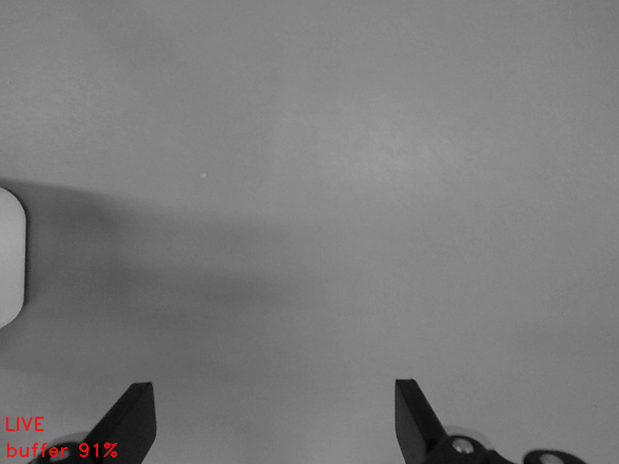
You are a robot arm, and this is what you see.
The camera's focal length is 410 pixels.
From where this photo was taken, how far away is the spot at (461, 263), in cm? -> 55.5 cm
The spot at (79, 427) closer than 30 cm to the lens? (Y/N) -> N
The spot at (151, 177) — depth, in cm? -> 54.3 cm
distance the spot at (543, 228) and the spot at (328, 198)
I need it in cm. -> 29.1 cm
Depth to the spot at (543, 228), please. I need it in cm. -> 54.9 cm
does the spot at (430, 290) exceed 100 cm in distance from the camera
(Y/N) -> N
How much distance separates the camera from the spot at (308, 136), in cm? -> 53.6 cm
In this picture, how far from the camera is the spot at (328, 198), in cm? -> 54.6 cm
